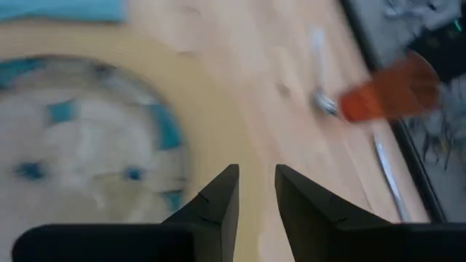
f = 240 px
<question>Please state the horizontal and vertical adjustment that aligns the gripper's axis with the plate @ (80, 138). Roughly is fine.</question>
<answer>Left: 16 cm; down: 3 cm.</answer>
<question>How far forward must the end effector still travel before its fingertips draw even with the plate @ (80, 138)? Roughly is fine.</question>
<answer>Approx. 11 cm.</answer>
